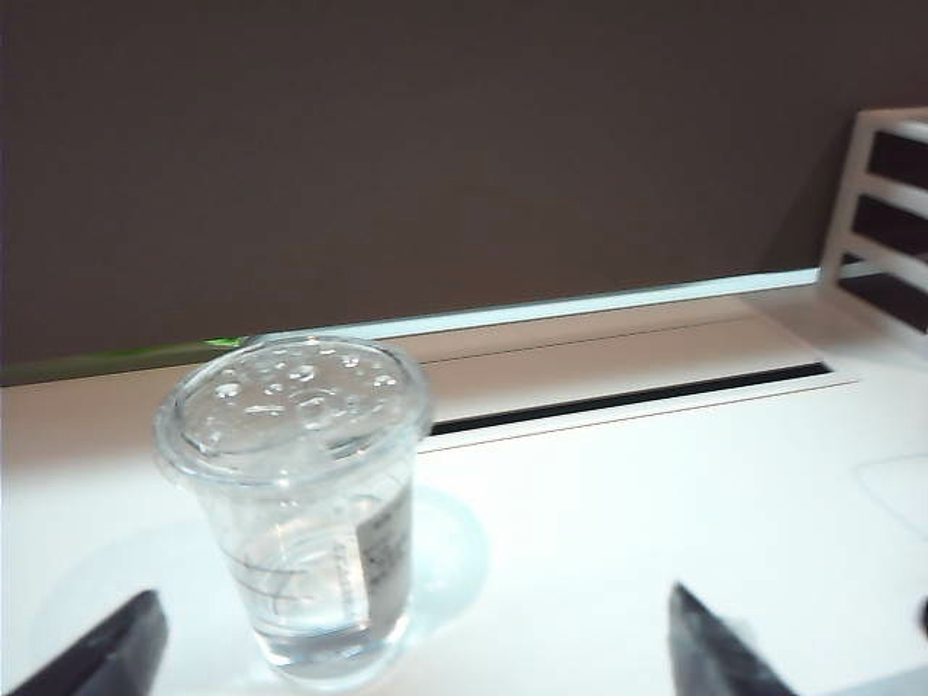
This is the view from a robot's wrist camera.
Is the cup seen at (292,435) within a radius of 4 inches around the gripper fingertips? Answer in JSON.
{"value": false}
